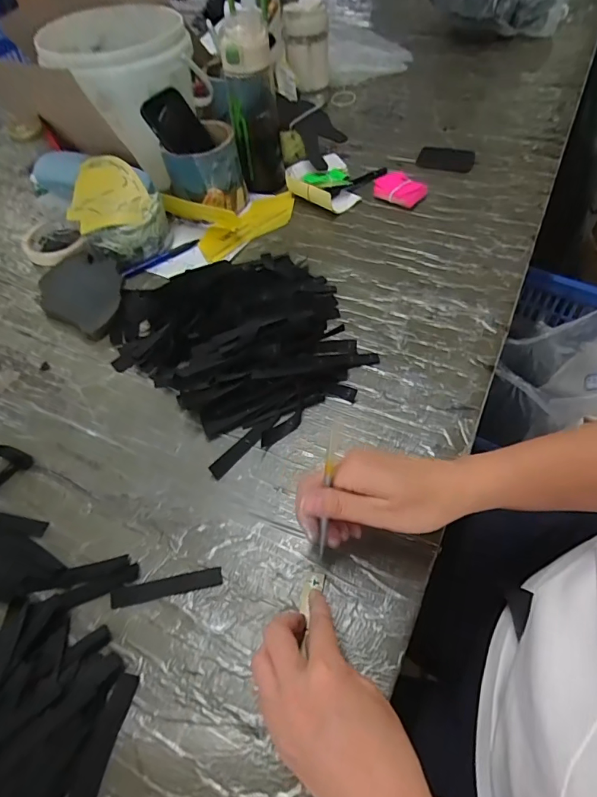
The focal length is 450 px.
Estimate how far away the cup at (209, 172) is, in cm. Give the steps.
Endpoints: (209, 120), (209, 205)
Actual size ≈ 12.7 cm
Apparent size = 205 − 120 = 85 px
Depth = focal length × actual size ÷ apparent size = 450 × 12.7 ÷ 85 = 67.2 cm
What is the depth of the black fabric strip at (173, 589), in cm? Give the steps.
Endpoints: (110, 600), (222, 575)
Actual size ≈ 9.6 cm
Apparent size = √((222 − 110)² + (600 − 575)²) = 115 px
Depth = focal length × actual size ÷ apparent size = 450 × 9.6 ÷ 115 = 37.6 cm
